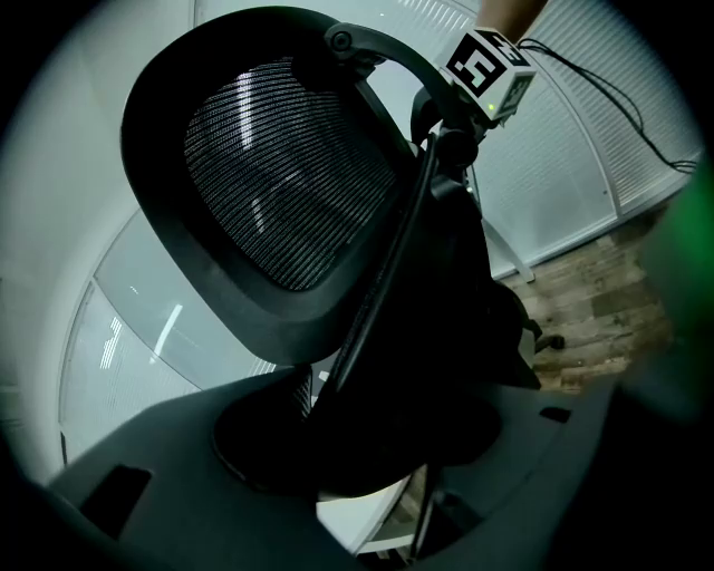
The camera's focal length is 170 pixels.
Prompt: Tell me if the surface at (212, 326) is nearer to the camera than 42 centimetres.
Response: no

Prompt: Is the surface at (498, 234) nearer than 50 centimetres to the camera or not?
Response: no

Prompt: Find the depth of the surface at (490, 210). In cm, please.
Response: 63.3 centimetres

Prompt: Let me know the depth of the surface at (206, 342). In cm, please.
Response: 60.3 centimetres

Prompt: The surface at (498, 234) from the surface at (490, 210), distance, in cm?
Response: 14.3 centimetres

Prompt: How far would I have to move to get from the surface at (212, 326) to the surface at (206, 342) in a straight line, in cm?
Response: 8.3 centimetres

